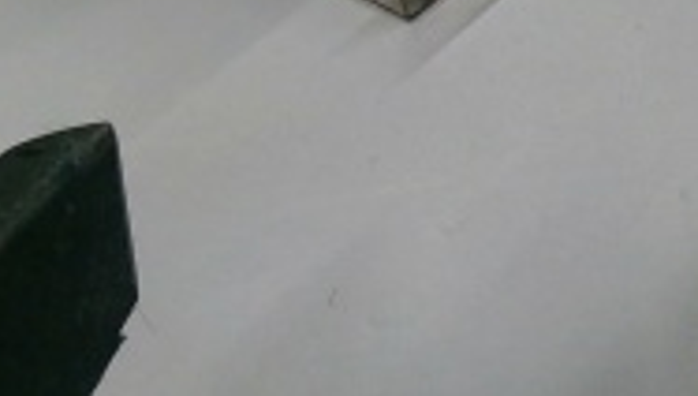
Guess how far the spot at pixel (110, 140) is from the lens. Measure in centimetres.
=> approximately 10.3 centimetres
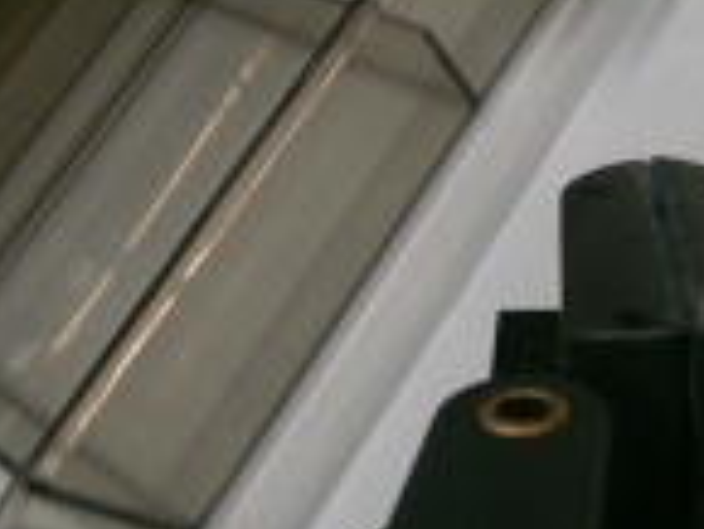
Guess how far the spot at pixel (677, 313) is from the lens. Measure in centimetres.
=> approximately 7.2 centimetres
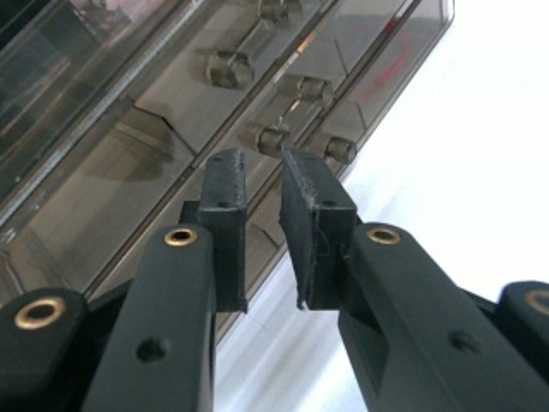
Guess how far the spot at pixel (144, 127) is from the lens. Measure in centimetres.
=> approximately 10.2 centimetres
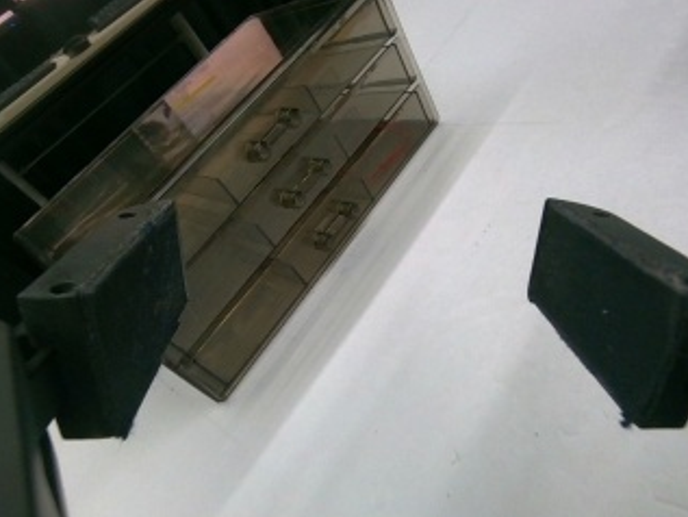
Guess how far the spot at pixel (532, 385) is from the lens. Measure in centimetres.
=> approximately 18.3 centimetres
